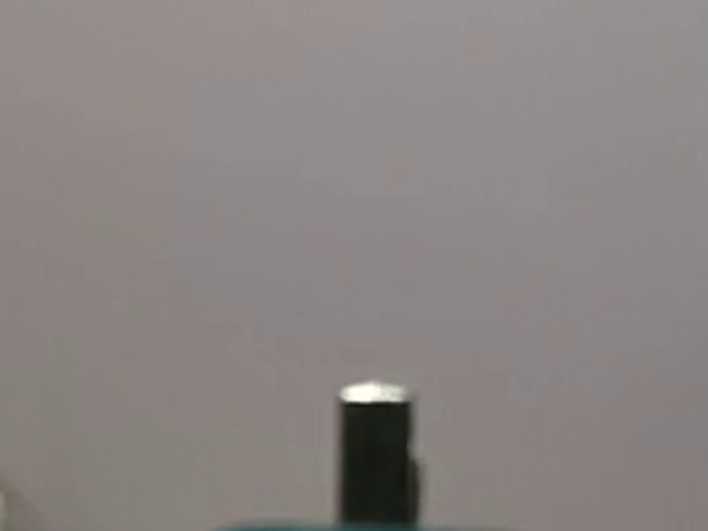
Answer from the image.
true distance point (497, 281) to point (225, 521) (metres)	0.219
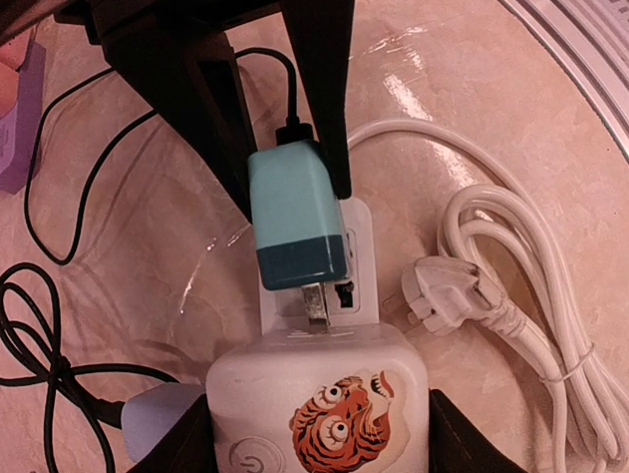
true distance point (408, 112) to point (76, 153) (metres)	0.229
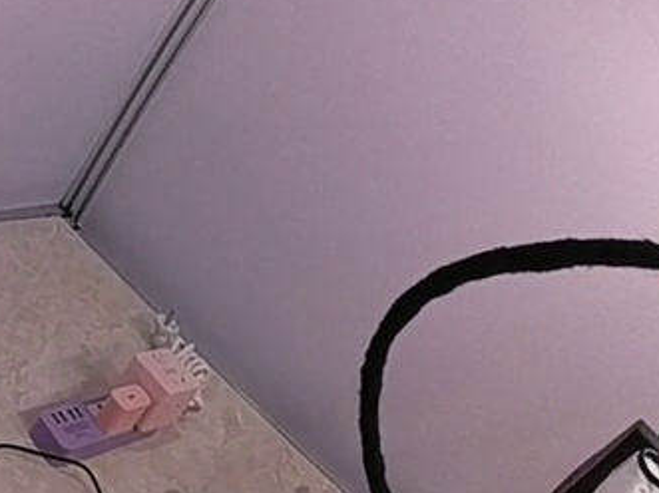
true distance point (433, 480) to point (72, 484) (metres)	0.514
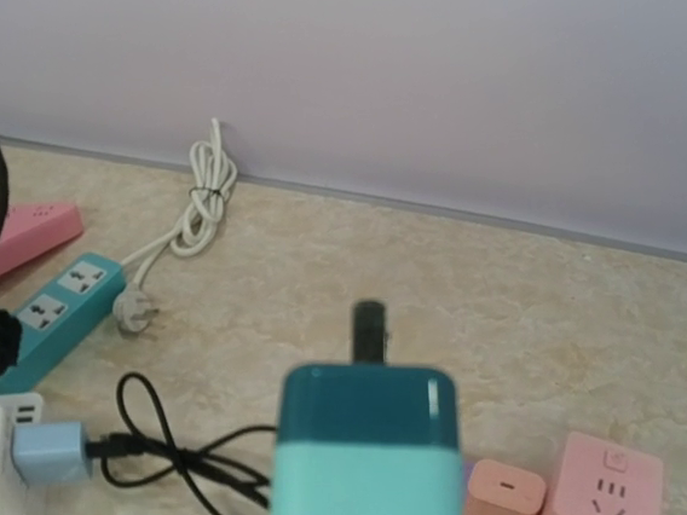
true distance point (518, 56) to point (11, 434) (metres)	0.520
